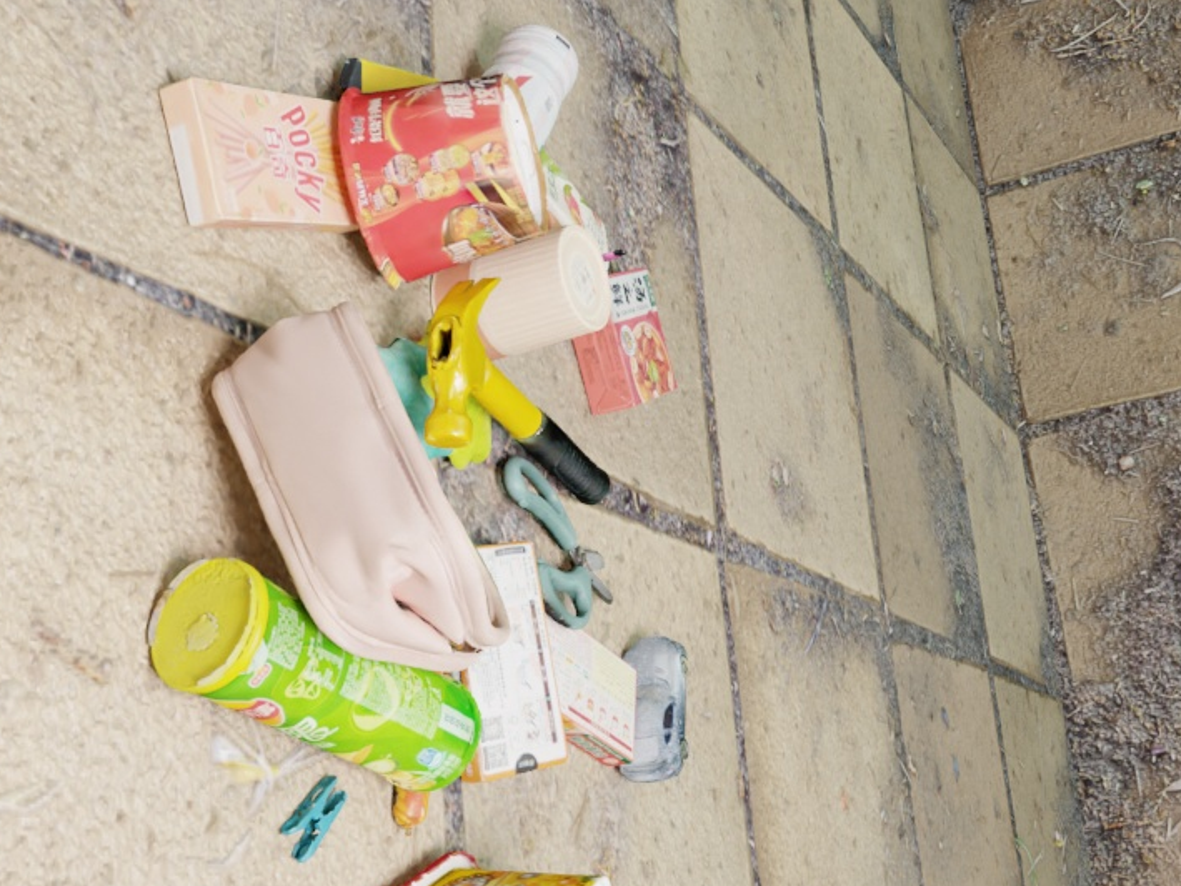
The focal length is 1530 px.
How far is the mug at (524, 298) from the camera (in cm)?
110.9
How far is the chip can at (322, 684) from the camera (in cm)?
84.3
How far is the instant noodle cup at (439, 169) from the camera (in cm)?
100.8
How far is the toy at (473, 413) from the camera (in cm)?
105.9
